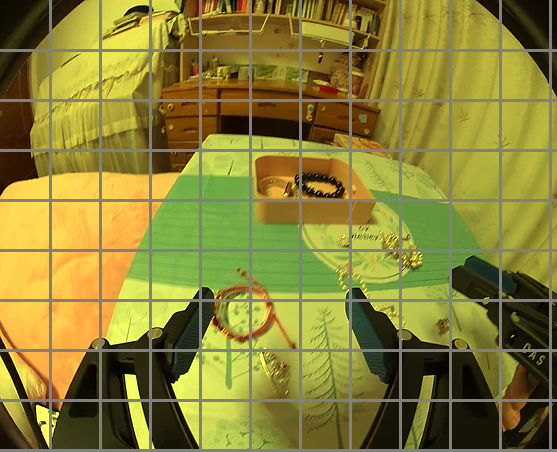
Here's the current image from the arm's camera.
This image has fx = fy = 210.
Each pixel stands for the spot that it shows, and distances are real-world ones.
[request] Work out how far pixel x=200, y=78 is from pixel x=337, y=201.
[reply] 134.1 cm
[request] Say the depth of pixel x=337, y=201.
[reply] 28.6 cm
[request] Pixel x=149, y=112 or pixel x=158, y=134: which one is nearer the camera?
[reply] Pixel x=149, y=112
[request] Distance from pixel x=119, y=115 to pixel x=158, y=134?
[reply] 29.8 cm
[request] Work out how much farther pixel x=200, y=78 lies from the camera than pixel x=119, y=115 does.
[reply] 21.2 cm
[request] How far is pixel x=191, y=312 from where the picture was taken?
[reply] 8.7 cm
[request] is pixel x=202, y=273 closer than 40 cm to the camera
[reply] Yes
